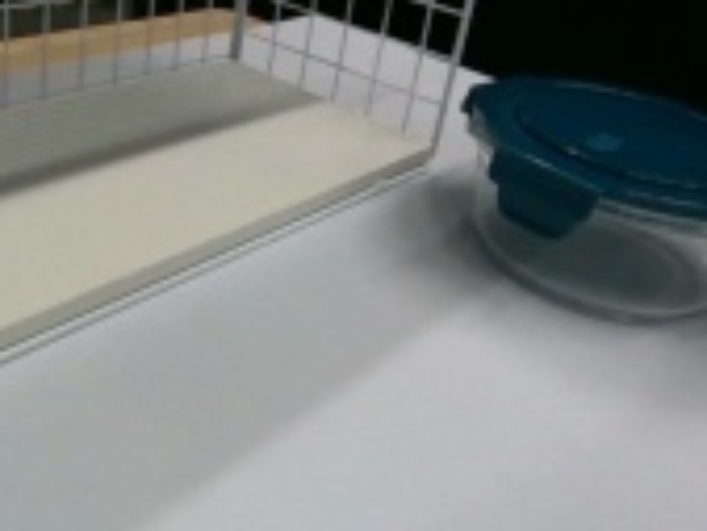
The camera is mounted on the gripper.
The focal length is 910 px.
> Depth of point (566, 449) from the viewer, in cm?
33.3 centimeters
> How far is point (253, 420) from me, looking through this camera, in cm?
30.7 centimeters
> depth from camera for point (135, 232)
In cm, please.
37.1 centimeters
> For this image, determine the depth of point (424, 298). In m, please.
0.401 meters
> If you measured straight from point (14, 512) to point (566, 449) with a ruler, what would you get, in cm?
18.9 centimeters
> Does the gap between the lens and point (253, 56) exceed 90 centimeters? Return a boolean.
false
